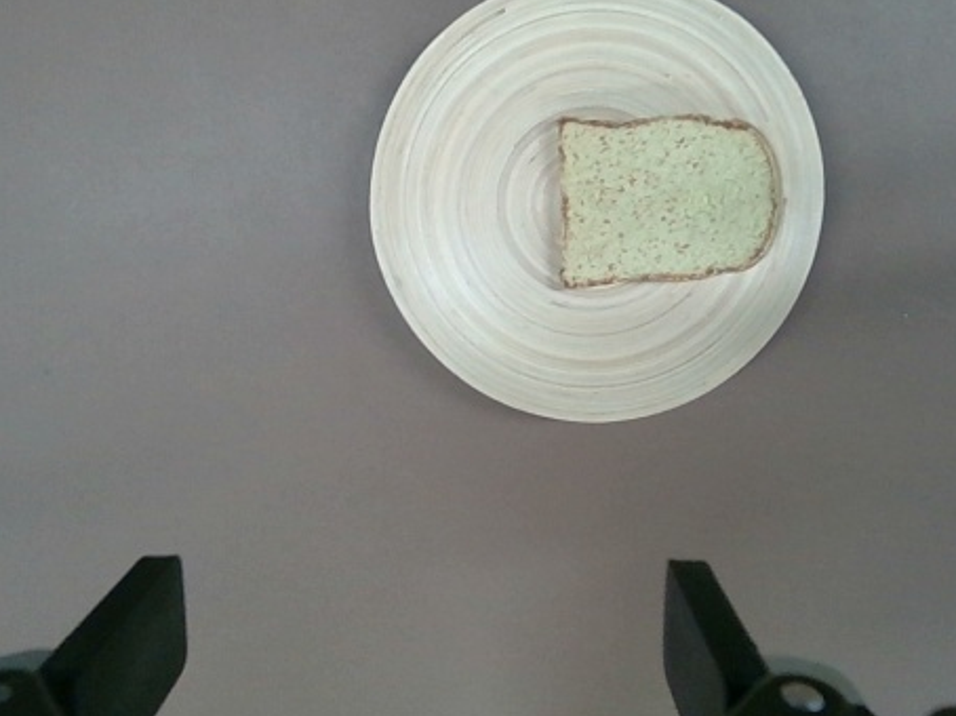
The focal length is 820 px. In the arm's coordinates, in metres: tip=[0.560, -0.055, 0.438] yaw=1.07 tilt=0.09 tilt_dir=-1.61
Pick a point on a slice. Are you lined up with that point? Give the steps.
Slice: pixel (668, 196)
Going straight down, the gripper lands at: (508, 311)
Gap right in the image: about 0.111 m
Gap up in the image: about 0.079 m
Image right, in the arm's axes = (cos(yaw), sin(yaw)) = (cos(1.07), sin(1.07)) = (0.480, 0.877)
Image up, in the arm's axes = (-sin(yaw), cos(yaw)) = (-0.877, 0.480)
Move = gap right * image right + gap up * image up = 0.111 * (0.480, 0.877) + 0.079 * (-0.877, 0.480) = (-0.016, 0.135) m
Target = tip + move = (0.560, -0.055) + (-0.016, 0.135) = (0.544, 0.080) m
Length of the move = sqrt((-0.016)^2 + 0.135^2) = 0.136 m
Lined up (within 0.02 m)? 0.136 >= 0.02, so no
